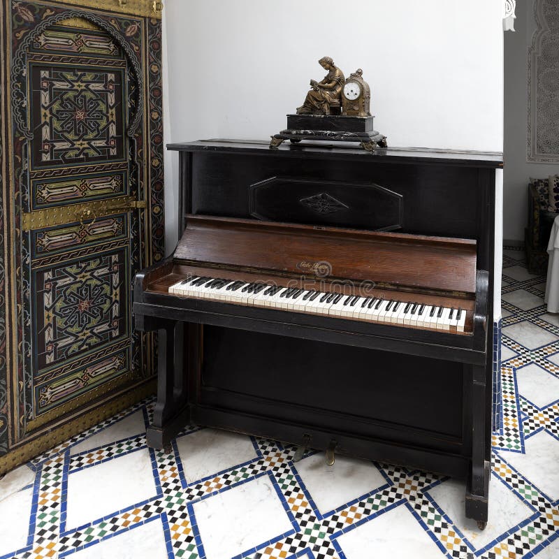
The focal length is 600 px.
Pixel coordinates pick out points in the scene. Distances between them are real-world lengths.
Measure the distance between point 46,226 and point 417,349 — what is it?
1743 mm

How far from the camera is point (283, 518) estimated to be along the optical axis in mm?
2447

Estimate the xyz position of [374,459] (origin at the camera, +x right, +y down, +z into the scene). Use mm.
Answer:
(445, 839, 2793)

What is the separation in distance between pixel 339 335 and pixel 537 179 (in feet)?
16.8

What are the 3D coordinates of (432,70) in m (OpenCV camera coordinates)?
(0.72, -0.99, 2.84)

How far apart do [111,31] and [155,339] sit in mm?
1632

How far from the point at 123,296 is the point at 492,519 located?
2.07 meters

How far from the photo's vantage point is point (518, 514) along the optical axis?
98.0 inches

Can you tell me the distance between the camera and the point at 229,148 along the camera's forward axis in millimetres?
2699

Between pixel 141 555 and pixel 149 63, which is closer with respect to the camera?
pixel 141 555

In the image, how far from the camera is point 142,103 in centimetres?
309

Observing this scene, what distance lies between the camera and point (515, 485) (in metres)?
2.69

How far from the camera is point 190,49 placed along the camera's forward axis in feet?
10.6

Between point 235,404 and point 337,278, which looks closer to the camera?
point 337,278

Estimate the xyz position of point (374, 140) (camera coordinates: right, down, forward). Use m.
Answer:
(0.42, -0.62, 2.65)

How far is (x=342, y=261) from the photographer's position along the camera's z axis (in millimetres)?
2555

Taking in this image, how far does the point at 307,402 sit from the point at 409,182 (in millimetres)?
1143

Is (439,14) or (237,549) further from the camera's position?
(439,14)

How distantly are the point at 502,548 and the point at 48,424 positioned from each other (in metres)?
2.10

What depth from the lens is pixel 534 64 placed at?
6621 millimetres

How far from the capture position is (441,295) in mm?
2398
